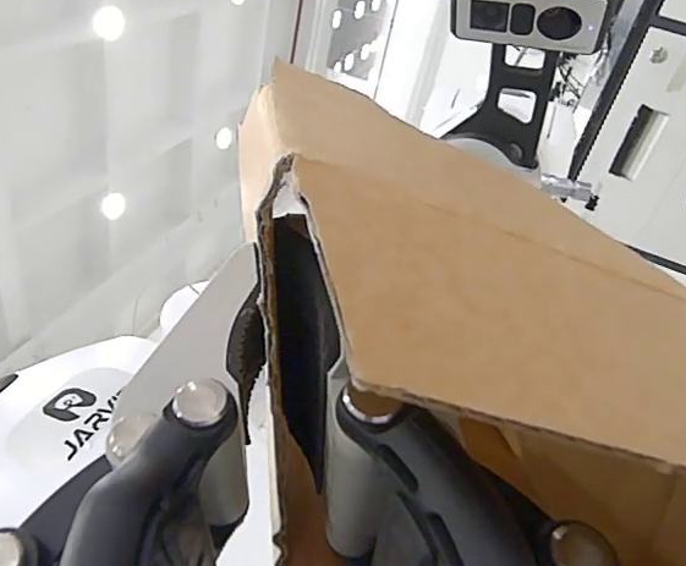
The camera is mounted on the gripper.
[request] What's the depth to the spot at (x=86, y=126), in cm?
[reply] Around 439.1 cm.
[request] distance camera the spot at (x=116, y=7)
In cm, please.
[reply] About 431.1 cm from the camera.
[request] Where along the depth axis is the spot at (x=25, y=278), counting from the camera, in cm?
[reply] Estimated at 426.3 cm.
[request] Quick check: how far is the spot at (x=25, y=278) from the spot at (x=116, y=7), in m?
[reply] It comes to 2.163 m.
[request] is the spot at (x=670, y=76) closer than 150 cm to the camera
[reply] yes
